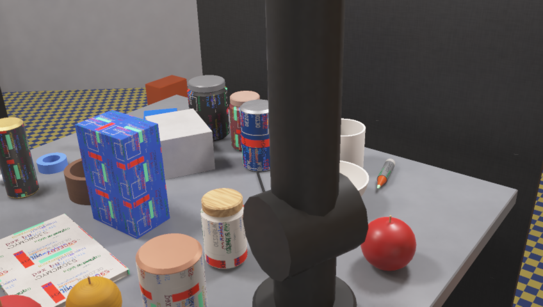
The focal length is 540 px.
**Question:** How far away does the can seen at (16, 160) sit from the point where this was shot in centimetres?
**Answer:** 90.0 centimetres.

**Question:** How far away does the surface at (160, 173) sit from the point where this was shot in centimetres?
**Answer:** 82.0 centimetres.

**Question:** How far away does the box seen at (124, 172) sit from the point where this was shot in centimetres?
**Answer:** 76.5 centimetres.

